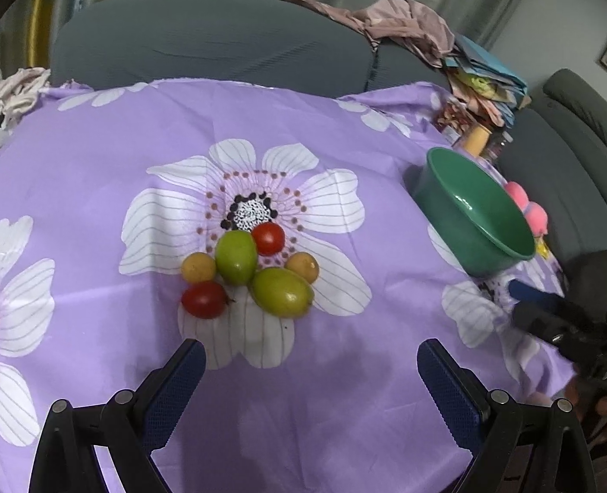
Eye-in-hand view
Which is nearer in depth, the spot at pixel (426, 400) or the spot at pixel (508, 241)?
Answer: spot at pixel (426, 400)
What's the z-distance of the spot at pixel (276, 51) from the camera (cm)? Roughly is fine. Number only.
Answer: 46
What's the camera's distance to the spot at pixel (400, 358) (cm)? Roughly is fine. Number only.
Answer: 19
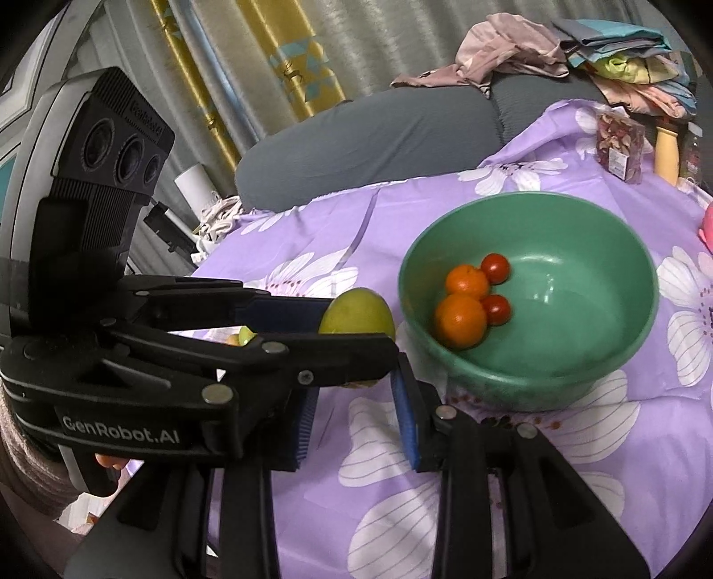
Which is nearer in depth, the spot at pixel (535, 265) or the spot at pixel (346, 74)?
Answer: spot at pixel (535, 265)
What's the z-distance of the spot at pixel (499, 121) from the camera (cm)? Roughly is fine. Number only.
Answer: 44
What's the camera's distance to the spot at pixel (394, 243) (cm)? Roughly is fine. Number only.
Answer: 37
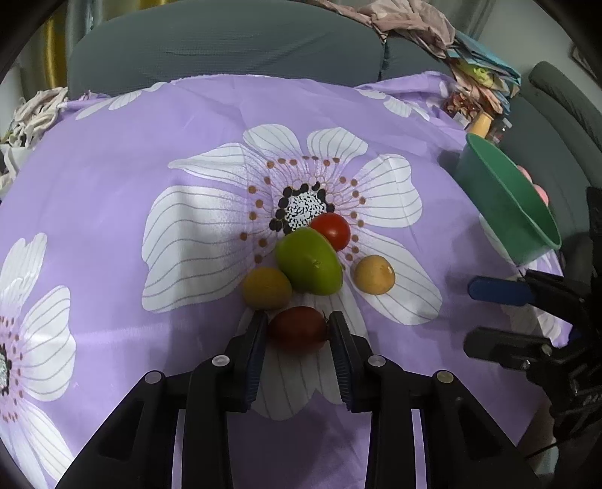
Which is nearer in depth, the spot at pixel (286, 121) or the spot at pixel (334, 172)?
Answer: spot at pixel (334, 172)
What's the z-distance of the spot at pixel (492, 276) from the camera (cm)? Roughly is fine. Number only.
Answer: 17
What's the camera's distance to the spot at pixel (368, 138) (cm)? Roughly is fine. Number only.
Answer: 26
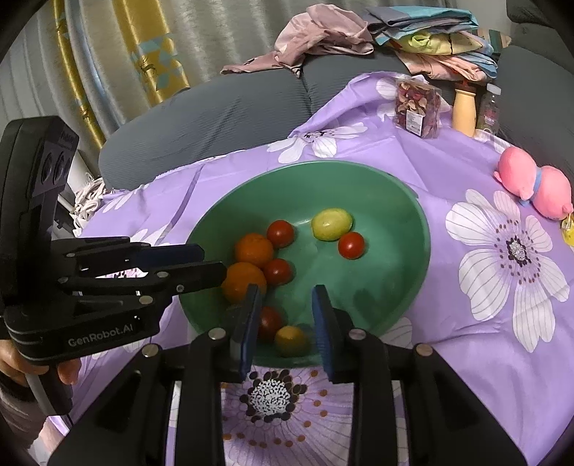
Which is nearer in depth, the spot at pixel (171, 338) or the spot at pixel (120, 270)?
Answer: spot at pixel (120, 270)
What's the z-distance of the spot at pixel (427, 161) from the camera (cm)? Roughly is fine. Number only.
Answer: 32
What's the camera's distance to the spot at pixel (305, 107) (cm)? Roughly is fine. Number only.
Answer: 51
